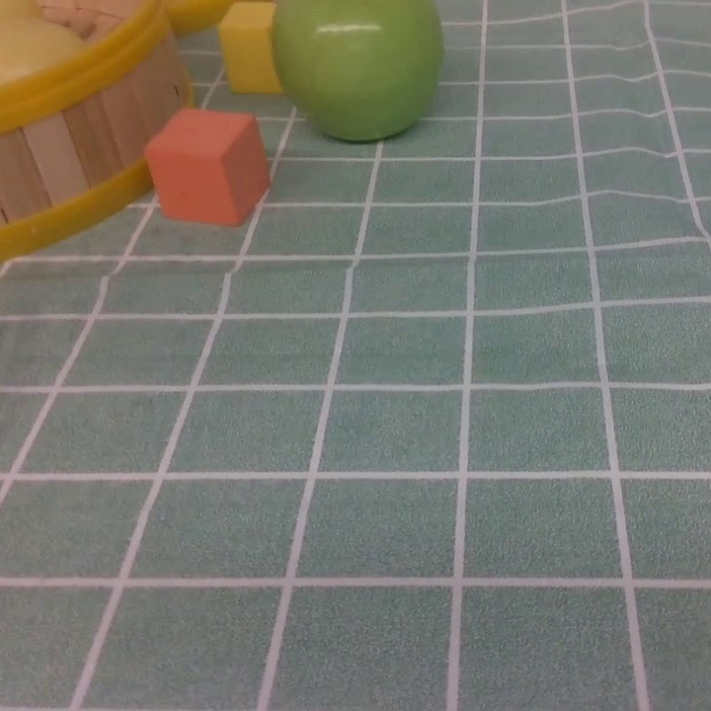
The true width of the orange cube is 0.052 metres.
From the lens, the orange cube is about 0.381 metres away.
